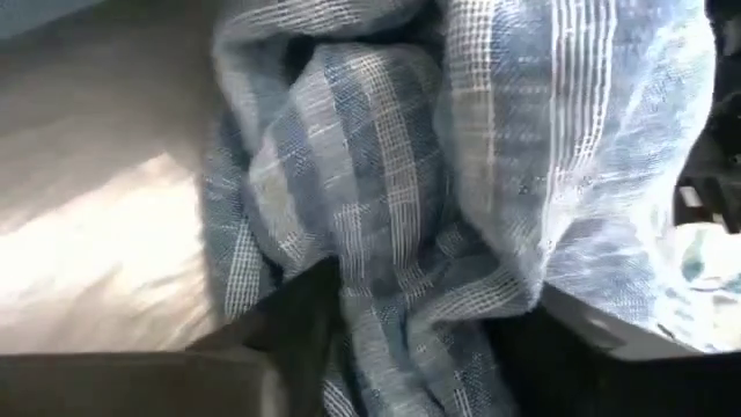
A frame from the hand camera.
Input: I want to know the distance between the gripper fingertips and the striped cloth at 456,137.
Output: approx 5.1 cm
